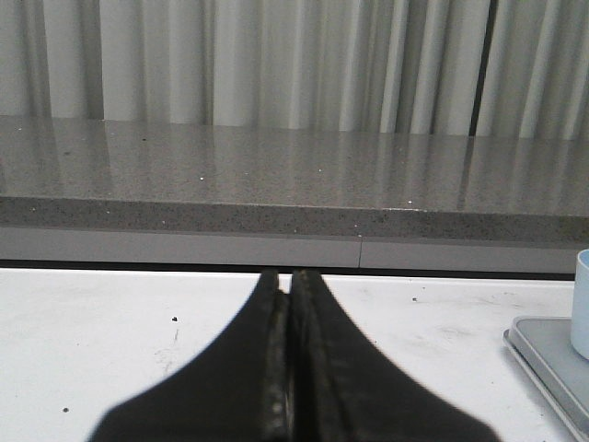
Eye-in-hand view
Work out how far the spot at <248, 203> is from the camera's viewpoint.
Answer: 22.6 inches
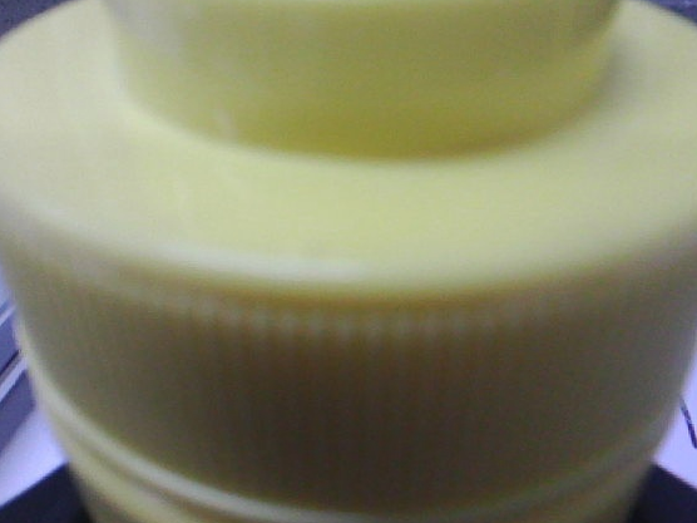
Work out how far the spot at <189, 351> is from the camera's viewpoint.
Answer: 1.9 inches
